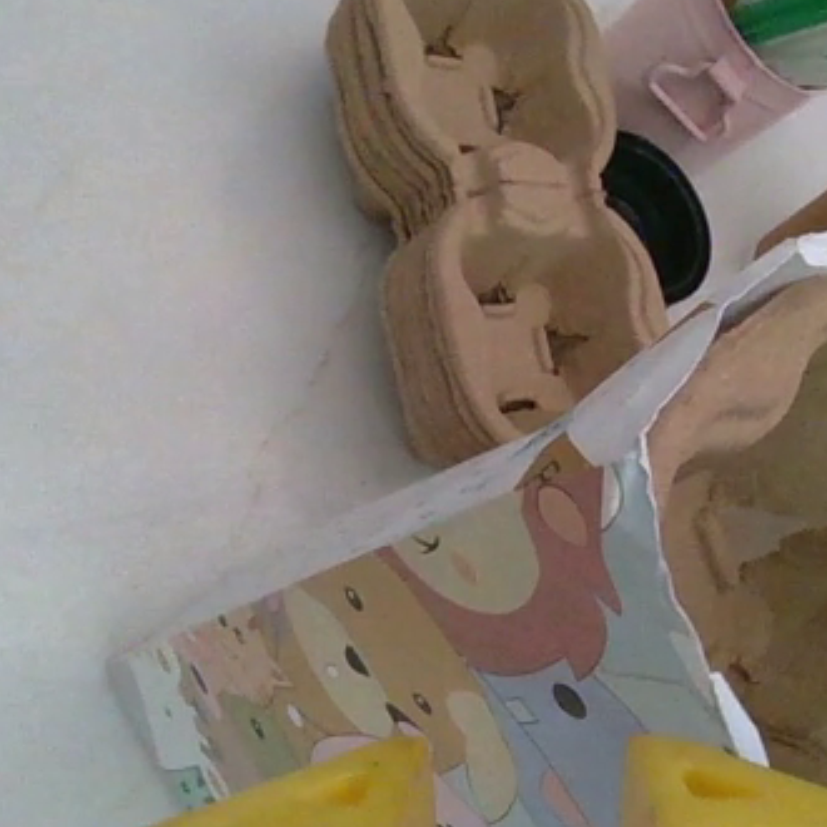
Input: Is the strip of image to the left of the pink cup wider than the strip to its right?
Output: Yes
Input: Which half of the photo could you skip when looking for the pink cup, left or right?
Output: Left
